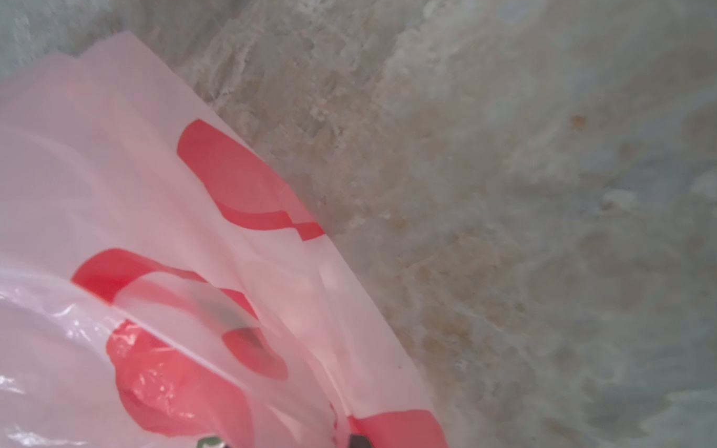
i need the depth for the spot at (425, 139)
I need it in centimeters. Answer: About 11.7 cm.
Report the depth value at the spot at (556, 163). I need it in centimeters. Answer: 10.9 cm or so.
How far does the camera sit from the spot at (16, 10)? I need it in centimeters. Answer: Roughly 16.0 cm.
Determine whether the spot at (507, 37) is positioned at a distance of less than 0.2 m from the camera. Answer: yep
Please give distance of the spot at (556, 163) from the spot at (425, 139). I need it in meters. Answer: Straight line: 0.035 m.
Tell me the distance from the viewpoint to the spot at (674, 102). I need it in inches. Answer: 4.0 in, roughly.
